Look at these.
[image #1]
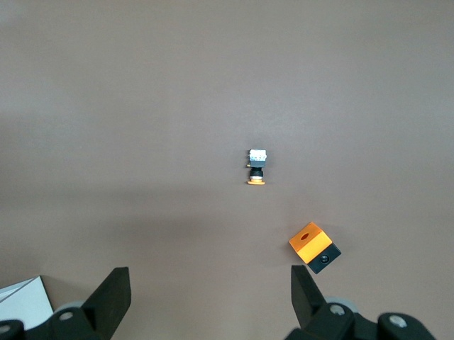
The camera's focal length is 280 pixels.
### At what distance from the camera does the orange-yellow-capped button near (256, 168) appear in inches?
23.8 in

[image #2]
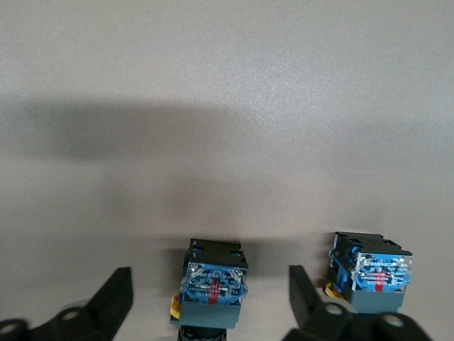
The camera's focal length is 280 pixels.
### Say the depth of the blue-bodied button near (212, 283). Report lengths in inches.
5.6 in

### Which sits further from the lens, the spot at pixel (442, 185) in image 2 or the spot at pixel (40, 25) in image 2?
the spot at pixel (442, 185) in image 2

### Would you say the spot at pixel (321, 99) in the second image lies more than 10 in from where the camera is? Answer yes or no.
no

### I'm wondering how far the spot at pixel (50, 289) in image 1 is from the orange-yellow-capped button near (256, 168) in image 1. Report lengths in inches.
22.1 in

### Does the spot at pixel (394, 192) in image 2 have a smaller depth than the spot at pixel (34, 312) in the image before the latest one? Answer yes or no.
yes

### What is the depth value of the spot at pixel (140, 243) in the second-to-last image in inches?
25.1 in

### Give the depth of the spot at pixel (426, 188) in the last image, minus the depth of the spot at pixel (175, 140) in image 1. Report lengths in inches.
-17.4 in

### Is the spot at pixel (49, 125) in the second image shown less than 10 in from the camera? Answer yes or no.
yes

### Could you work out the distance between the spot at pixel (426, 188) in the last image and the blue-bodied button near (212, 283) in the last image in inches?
5.8 in

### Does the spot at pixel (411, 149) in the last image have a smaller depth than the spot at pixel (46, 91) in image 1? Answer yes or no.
yes

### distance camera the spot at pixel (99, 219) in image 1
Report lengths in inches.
24.8 in

